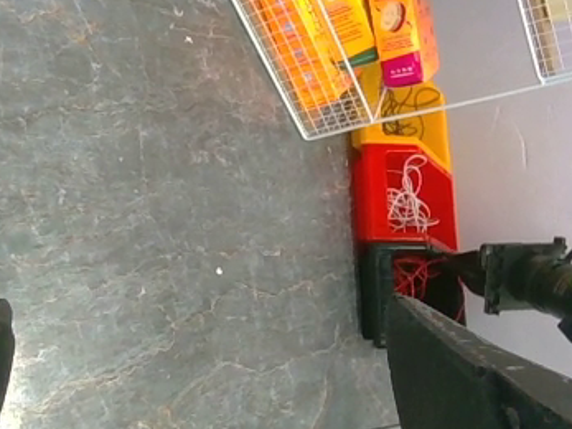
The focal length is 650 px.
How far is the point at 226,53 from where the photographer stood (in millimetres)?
611

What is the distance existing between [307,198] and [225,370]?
24.4 centimetres

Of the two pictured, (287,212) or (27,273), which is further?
(287,212)

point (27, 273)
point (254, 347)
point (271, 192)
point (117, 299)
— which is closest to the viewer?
point (27, 273)

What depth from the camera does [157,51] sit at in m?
0.517

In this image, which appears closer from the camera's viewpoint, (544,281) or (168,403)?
(168,403)

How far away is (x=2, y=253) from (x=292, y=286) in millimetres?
339

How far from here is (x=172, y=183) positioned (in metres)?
0.506

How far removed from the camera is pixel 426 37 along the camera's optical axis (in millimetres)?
677

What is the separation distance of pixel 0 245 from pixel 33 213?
33 millimetres

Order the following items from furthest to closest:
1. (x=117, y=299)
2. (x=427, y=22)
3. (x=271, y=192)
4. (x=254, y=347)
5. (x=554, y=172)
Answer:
1. (x=554, y=172)
2. (x=427, y=22)
3. (x=271, y=192)
4. (x=254, y=347)
5. (x=117, y=299)

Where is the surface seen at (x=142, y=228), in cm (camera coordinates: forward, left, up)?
(46.7, 10.6, -1.0)

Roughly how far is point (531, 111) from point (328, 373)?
1.672ft

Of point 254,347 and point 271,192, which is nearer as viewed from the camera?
point 254,347

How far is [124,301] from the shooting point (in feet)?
1.432

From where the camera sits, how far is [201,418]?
1.602 feet

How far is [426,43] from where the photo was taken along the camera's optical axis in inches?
26.56

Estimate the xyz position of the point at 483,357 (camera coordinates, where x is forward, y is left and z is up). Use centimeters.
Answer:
(10.9, -3.2, -2.3)

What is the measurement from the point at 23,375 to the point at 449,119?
80.4 cm

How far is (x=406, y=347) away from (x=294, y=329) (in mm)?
507

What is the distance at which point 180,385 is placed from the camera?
473mm

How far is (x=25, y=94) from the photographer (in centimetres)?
39.1

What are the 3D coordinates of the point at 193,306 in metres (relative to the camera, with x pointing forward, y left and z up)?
(0.503, 0.073, -0.072)
